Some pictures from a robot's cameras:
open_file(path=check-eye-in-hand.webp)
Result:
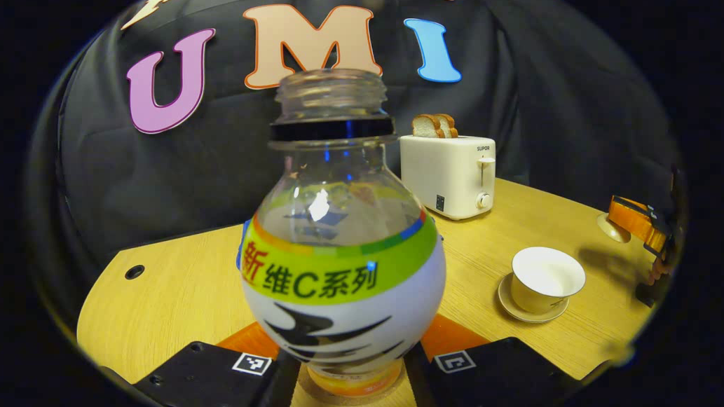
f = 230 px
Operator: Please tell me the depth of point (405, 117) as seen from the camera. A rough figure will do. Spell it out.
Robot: sixty-seven centimetres
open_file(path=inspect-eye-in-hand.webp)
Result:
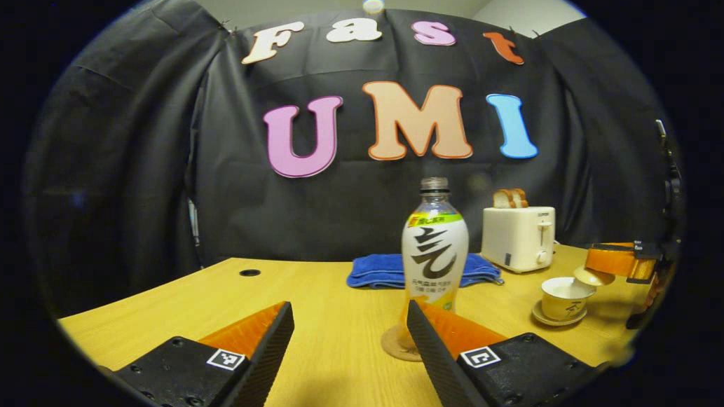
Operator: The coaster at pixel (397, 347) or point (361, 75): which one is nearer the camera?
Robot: the coaster at pixel (397, 347)
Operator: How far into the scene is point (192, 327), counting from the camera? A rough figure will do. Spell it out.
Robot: twenty centimetres
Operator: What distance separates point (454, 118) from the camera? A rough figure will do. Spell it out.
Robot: seventy-six centimetres
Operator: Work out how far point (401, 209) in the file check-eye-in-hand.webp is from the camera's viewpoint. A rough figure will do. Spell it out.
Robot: seven centimetres
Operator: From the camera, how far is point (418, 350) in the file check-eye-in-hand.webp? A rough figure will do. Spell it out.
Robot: eight centimetres
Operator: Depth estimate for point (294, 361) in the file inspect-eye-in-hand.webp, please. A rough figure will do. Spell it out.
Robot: eighteen centimetres
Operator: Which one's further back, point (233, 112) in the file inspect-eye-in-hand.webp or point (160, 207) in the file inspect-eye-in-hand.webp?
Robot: point (233, 112) in the file inspect-eye-in-hand.webp
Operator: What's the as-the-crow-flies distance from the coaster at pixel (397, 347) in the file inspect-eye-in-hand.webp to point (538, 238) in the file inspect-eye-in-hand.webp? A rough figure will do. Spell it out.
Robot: forty-six centimetres
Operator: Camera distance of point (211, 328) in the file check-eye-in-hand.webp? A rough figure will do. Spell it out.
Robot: seventeen centimetres
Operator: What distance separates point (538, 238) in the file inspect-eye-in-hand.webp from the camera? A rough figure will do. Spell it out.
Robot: forty-three centimetres
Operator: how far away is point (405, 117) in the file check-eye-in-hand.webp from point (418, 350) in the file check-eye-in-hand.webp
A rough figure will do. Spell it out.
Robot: seventy-two centimetres
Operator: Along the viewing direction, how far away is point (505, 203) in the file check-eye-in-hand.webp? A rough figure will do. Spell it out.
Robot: forty-five centimetres
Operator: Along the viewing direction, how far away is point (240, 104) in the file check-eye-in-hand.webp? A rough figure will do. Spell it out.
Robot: forty-nine centimetres
